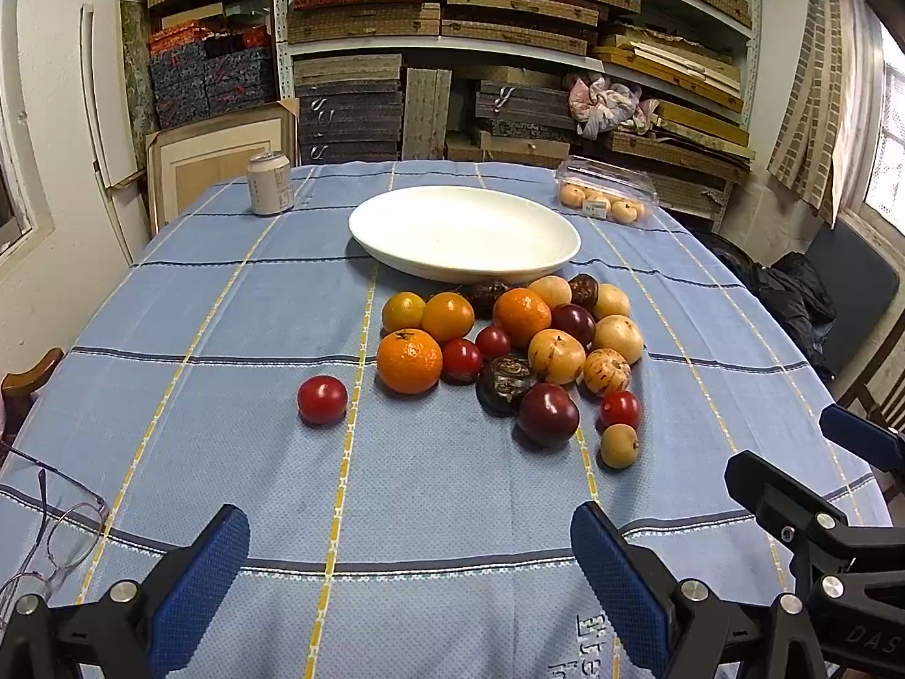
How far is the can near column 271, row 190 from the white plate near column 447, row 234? ~0.266 meters
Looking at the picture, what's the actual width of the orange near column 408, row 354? ~0.044 meters
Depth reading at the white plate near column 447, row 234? ~0.453 meters
